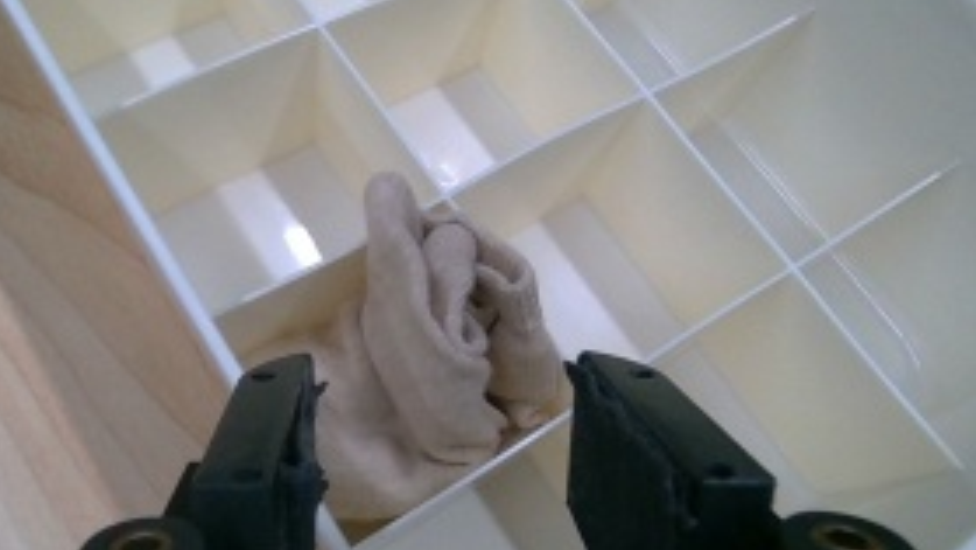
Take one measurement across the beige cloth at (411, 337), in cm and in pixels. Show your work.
Actual size ~ 6.2 cm
Edge pixels: (364, 207), (461, 473)
Size in pixels = sqrt((461 - 364)**2 + (473 - 207)**2) = 283 px
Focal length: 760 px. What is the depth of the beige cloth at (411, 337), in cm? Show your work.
Distance from the camera = focal length * actual size / size in pixels = 760 * 6.2 / 283 = 16.7 cm
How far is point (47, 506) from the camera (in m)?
0.19
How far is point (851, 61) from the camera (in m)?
0.21
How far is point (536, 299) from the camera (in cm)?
16.5
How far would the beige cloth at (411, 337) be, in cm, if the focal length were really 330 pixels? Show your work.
Distance from the camera = focal length * actual size / size in pixels = 330 * 6.2 / 283 = 7.2 cm
